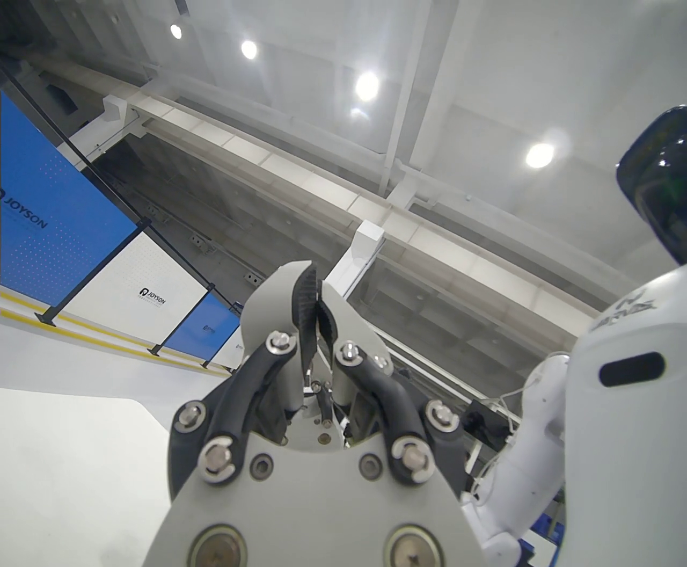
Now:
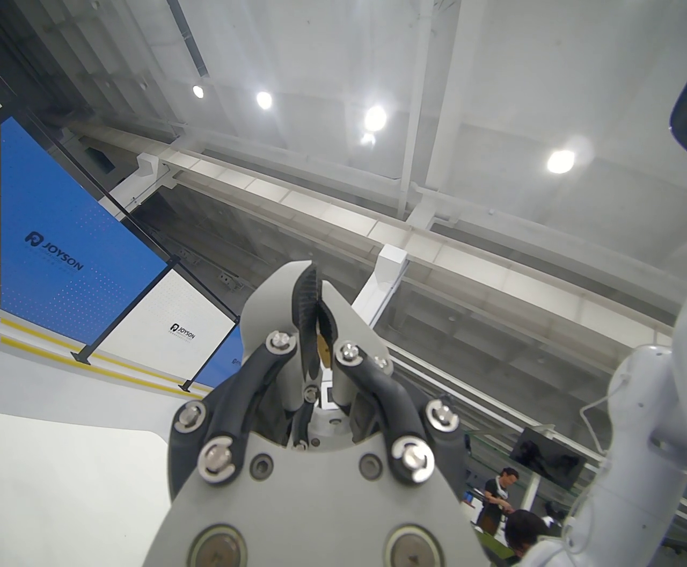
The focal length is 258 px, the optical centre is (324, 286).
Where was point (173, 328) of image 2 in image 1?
[142, 293]
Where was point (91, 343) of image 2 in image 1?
[56, 305]
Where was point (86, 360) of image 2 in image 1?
[50, 321]
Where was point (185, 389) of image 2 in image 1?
[154, 353]
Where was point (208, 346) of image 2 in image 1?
[179, 312]
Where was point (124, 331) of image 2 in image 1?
[91, 293]
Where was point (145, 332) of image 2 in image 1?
[113, 295]
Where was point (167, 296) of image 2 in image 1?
[137, 259]
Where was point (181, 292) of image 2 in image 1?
[151, 256]
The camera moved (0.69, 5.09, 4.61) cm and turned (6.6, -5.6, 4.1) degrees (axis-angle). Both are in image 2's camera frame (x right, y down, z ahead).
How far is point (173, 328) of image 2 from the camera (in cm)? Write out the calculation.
Same point in image 1: (142, 293)
Lens distortion: small
Corrected for the turn = (142, 293) rotated by (-6.6, 5.6, -4.1) degrees = (177, 333)
Disparity in y = 333 - 328 = 5 px, too small to triangulate
Depth ≈ 269.7 cm
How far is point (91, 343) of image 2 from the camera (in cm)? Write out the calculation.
Same point in image 1: (56, 305)
Lens distortion: too large to triangulate
Depth ≈ 203.1 cm
